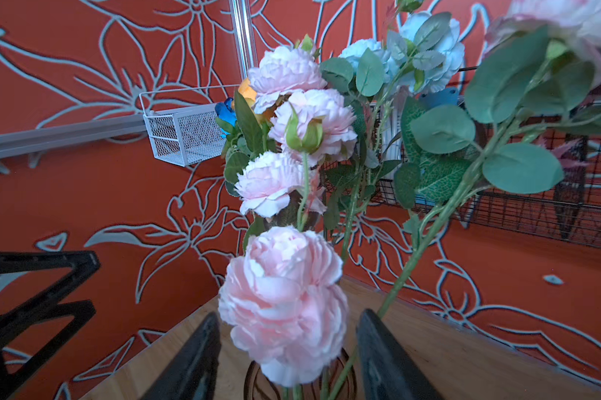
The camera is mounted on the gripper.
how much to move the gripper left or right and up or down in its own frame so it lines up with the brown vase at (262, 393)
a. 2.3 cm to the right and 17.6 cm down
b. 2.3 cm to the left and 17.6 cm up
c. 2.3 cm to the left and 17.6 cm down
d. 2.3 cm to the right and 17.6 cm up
c.
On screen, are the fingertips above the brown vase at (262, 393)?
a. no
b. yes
b.
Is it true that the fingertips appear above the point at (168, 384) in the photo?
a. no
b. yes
b.
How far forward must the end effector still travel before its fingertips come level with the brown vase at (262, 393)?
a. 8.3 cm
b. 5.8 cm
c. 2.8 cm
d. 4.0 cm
b.
